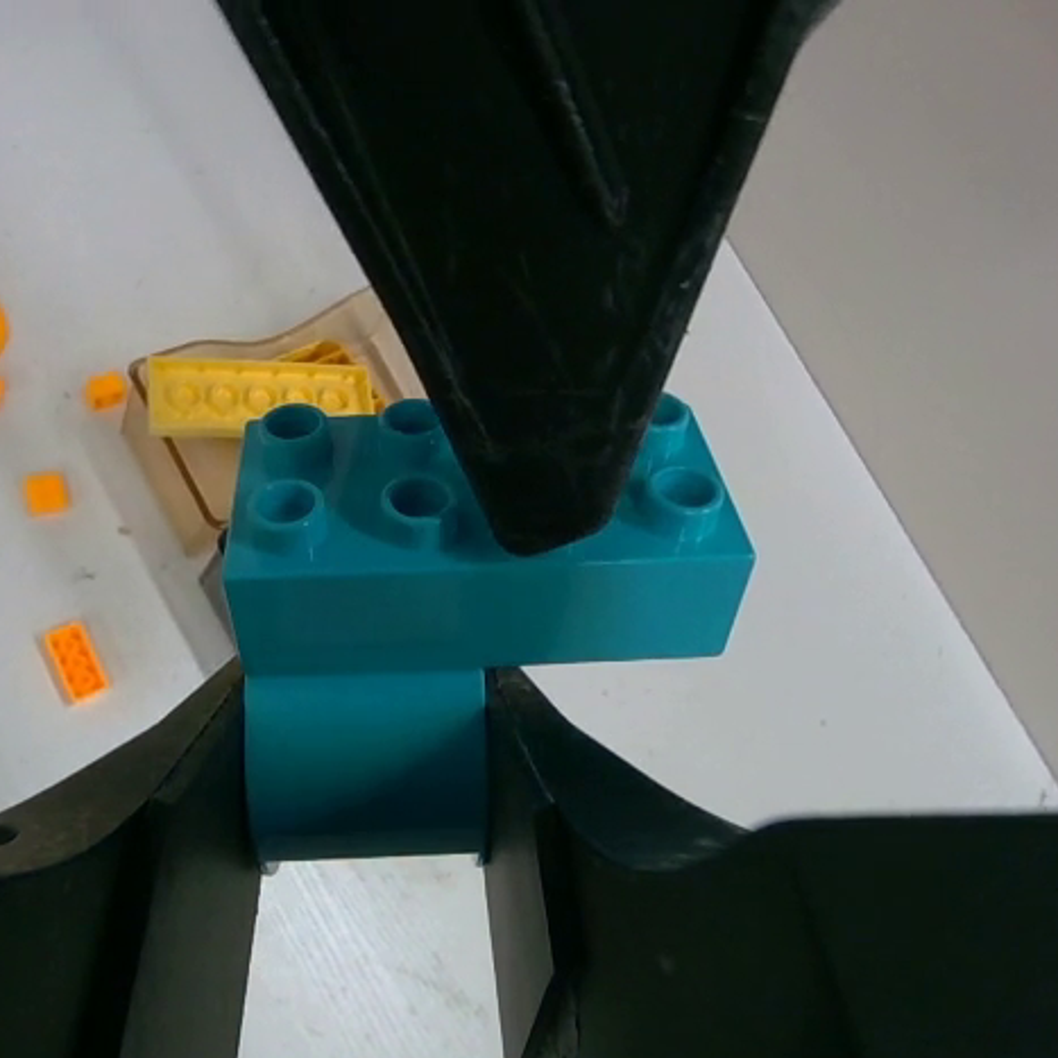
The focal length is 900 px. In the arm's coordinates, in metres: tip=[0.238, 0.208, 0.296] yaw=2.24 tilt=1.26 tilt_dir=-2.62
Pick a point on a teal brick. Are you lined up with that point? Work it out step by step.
Teal brick: at (483, 581)
Going straight down, the gripper lands at: (376, 666)
Error right in the picture ≈ -0.005 m (measured parallel to the ground, though from here the point appears right of the landing spot)
Error up in the picture ≈ 0.000 m
Picture right, in the arm's axes = (cos(yaw), sin(yaw)) = (cos(2.24), sin(2.24)) = (-0.620, 0.784)
Picture up, in the arm's axes = (-sin(yaw), cos(yaw)) = (-0.784, -0.620)
Move = error right × picture right + error up × picture up = -0.005 × (-0.620, 0.784) + 0.000 × (-0.784, -0.620) = (0.003, -0.004) m
New position = tip + move = (0.238, 0.208) + (0.003, -0.004) = (0.241, 0.204) m
Distance to move = √(0.003² + (-0.004)²) = 0.005 m
Lined up (within 0.02 m)? 0.005 < 0.02, so yes
